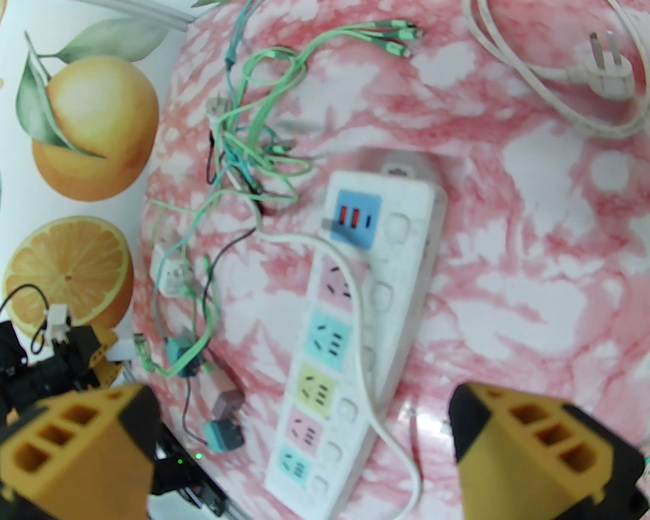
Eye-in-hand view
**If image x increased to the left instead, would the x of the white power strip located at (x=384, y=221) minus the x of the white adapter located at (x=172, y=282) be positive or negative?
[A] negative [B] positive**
[A] negative

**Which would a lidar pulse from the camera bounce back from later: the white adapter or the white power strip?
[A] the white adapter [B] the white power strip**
[A] the white adapter

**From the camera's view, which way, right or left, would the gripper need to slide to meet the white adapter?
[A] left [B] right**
[A] left

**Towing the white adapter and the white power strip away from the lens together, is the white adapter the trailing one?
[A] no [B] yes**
[A] no

